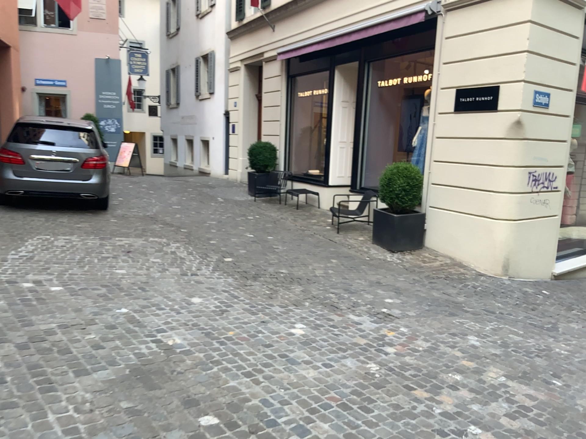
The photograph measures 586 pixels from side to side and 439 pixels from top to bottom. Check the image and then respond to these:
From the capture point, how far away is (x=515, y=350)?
4301mm

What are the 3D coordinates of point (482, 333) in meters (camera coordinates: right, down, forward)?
(1.83, 1.07, 4.64)

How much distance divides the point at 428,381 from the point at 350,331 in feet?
3.14

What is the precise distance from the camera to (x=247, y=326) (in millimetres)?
4008

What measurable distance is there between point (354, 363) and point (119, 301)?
2.08m

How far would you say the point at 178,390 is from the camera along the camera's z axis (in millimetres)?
2812

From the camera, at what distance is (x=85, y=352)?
124 inches

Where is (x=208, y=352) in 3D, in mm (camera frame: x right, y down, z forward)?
(-552, 916, 3412)

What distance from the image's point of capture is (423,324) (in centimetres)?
472

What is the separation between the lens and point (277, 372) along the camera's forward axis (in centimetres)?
323

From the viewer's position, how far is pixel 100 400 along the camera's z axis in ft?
8.54

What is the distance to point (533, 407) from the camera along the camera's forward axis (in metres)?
3.26

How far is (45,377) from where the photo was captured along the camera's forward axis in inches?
109

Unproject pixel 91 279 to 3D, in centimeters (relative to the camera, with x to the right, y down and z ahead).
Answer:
(-193, 58, 485)

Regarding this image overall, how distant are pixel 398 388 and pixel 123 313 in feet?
7.22
